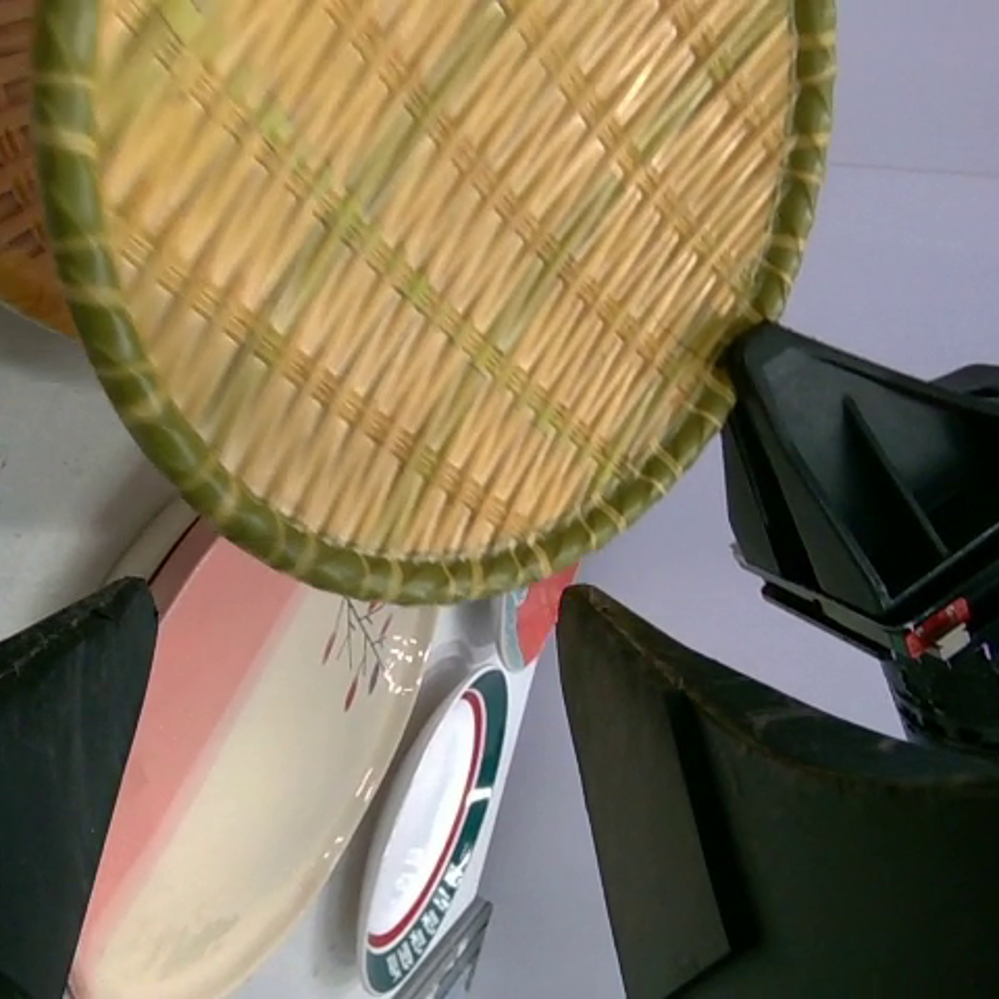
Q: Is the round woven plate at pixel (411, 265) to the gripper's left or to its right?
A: Right.
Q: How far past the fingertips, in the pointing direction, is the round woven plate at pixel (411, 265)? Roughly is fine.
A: 5 centimeters.
